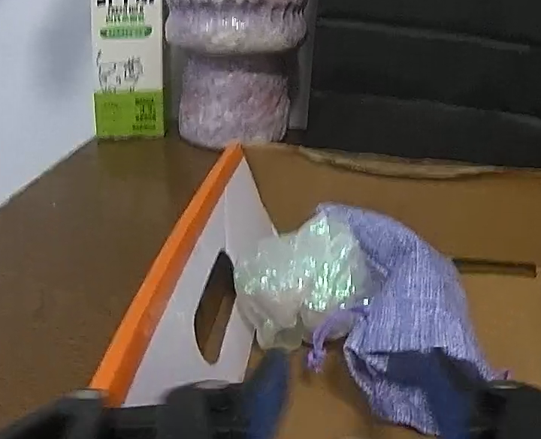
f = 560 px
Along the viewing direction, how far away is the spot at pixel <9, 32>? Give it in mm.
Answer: 651
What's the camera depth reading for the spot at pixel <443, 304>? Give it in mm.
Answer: 220
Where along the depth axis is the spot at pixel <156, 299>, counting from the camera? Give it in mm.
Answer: 191
